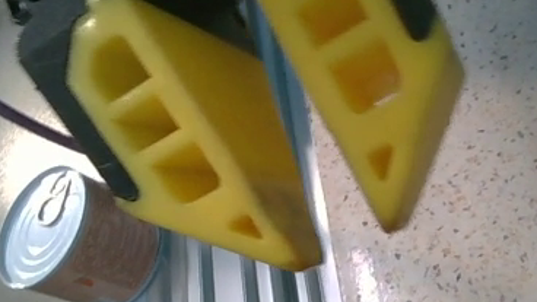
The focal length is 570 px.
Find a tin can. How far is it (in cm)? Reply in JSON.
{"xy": [75, 242], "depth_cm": 30.6}
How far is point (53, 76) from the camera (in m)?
0.11
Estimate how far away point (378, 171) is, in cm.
10.1
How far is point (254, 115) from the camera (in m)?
0.13
